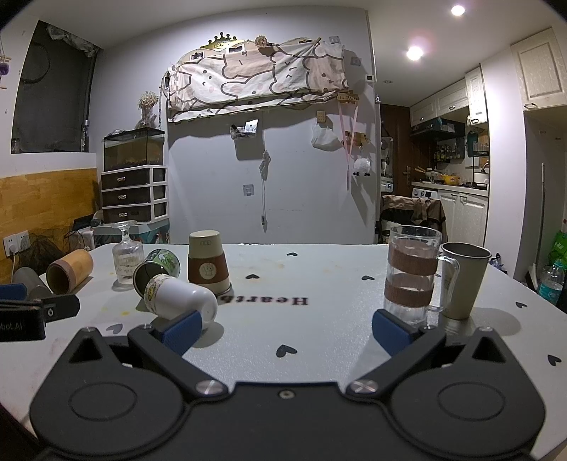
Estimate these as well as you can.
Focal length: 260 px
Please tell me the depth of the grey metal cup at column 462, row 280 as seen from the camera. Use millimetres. 303 mm
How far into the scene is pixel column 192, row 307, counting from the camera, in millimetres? 305 mm
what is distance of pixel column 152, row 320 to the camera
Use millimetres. 345 mm
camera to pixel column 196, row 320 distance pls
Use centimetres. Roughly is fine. 12 cm
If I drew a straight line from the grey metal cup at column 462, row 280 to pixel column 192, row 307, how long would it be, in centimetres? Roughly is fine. 36 cm
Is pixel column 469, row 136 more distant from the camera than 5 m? no
